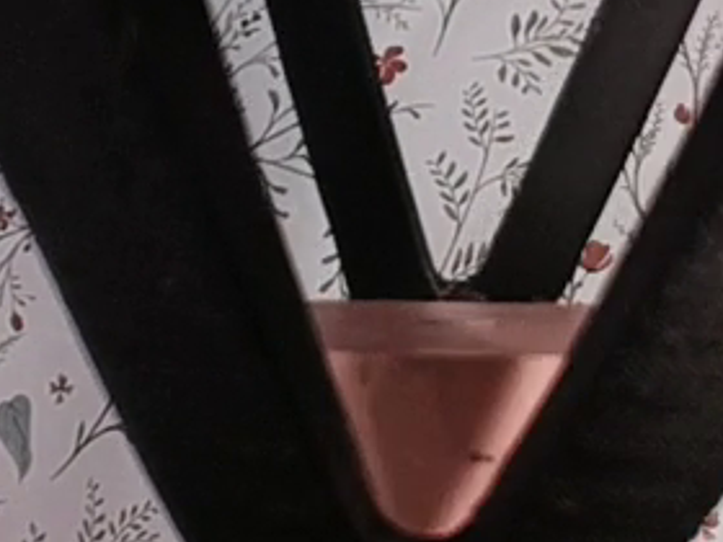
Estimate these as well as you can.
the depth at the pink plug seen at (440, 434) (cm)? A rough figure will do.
7 centimeters
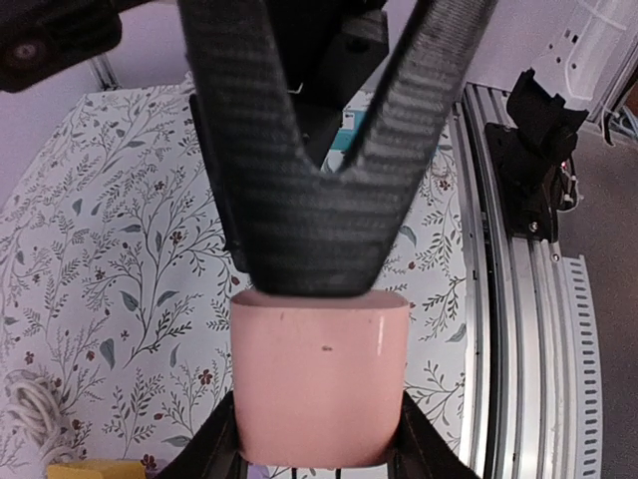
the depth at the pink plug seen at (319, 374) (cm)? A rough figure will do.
7 centimeters
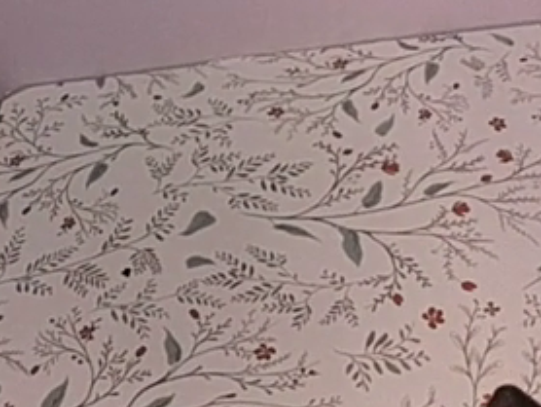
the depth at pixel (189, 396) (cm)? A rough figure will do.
47 centimeters
